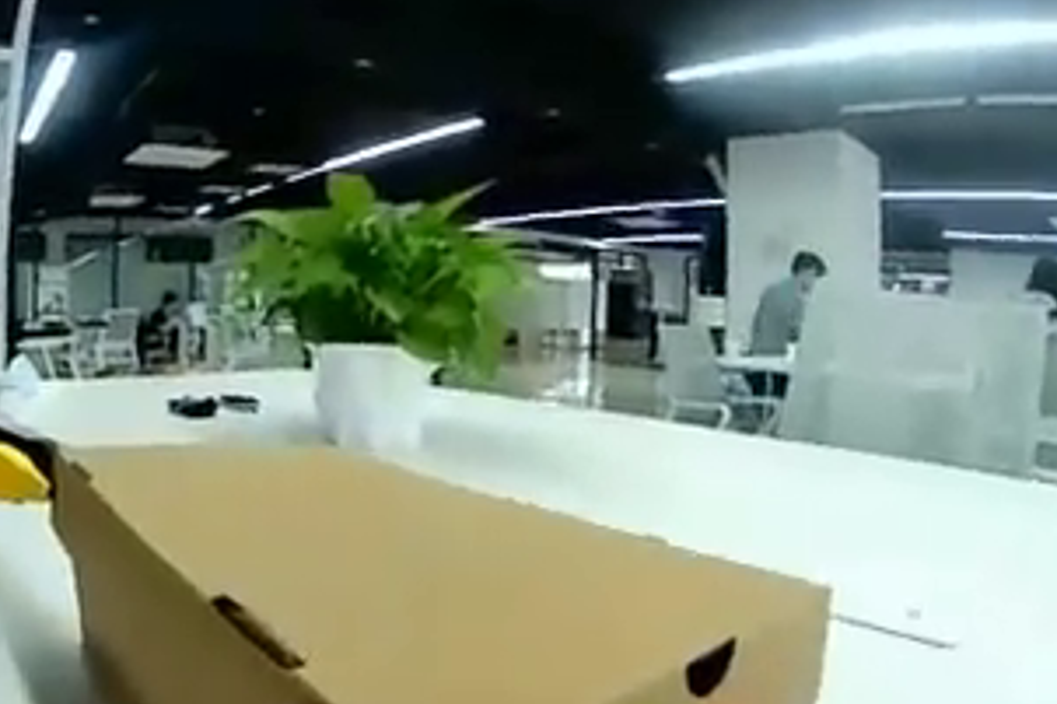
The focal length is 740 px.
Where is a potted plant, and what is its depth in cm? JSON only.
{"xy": [397, 295], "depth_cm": 84.5}
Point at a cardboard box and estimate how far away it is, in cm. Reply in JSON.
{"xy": [449, 632], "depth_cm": 15.4}
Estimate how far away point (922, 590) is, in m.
0.41
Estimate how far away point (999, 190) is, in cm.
411.2
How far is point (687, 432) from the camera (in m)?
1.05
